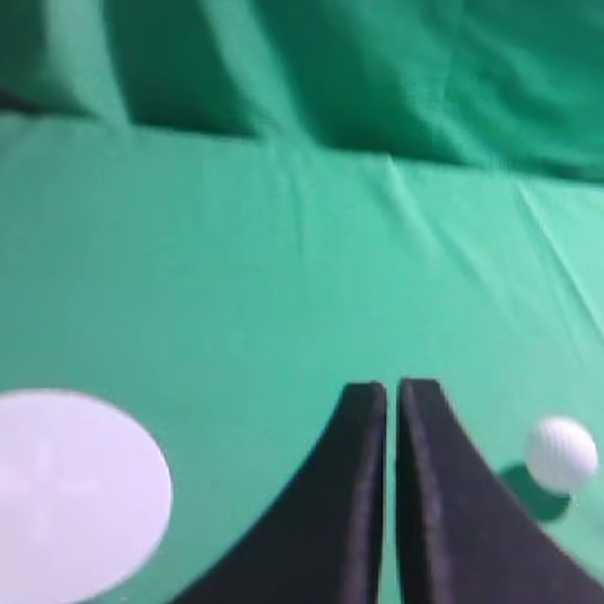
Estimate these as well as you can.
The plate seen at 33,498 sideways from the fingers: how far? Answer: left: 16.4 cm
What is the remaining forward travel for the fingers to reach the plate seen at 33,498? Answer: approx. 20.0 cm
